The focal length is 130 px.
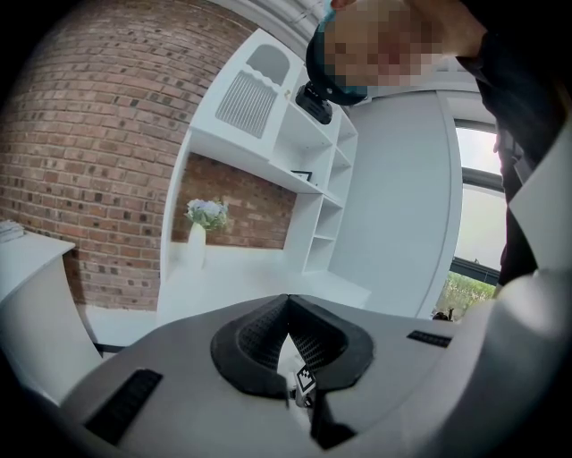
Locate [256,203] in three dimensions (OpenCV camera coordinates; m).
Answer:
(-0.183, -0.146, 0.815)

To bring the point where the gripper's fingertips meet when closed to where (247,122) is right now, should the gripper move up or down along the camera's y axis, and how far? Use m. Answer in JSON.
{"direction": "up", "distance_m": 0.415}

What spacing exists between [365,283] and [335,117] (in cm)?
127.9

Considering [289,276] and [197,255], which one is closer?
[197,255]

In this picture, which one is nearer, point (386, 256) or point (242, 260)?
point (242, 260)

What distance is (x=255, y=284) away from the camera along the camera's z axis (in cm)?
54.6

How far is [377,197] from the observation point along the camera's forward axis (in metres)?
1.01

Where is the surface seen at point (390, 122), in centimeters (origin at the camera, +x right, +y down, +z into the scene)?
(103.0, -103.5, 91.9)

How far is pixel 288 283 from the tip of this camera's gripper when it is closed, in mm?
567

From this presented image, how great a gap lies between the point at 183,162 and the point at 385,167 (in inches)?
55.33

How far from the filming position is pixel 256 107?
39.0 cm

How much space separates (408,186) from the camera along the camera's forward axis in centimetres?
82.6

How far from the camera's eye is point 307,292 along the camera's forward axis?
585 millimetres

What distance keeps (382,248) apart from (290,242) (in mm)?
751

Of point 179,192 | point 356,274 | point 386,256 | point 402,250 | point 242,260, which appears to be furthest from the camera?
point 356,274

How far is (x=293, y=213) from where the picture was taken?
35.83 inches

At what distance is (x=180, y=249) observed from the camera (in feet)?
1.74

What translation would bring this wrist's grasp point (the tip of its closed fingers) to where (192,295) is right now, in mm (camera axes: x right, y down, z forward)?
(-303, 165, 240)

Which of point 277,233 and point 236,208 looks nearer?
point 236,208

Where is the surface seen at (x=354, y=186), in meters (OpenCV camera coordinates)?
(0.656, -0.387, 1.173)

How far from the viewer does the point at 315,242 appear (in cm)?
103.9

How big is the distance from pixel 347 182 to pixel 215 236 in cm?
95.8

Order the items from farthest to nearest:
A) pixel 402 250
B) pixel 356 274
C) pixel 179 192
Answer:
1. pixel 356 274
2. pixel 402 250
3. pixel 179 192

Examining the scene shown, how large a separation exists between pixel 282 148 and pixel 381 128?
3.639ft

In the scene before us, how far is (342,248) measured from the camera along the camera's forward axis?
118.4 cm

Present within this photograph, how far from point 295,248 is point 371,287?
2.463 ft

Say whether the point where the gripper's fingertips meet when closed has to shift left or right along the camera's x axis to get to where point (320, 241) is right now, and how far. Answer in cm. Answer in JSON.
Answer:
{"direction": "right", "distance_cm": 26.0}
